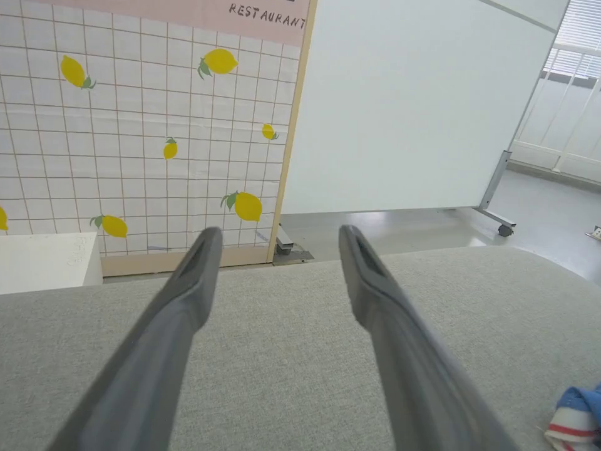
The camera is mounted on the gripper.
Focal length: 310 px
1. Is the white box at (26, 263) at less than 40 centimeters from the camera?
No
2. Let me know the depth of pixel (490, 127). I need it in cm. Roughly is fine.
140 centimeters
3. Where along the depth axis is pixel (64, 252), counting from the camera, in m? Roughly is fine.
0.61 meters
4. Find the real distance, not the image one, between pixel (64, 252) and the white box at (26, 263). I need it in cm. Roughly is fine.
7 centimeters
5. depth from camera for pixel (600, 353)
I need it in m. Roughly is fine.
0.33 meters
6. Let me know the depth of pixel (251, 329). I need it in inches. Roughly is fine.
10 inches
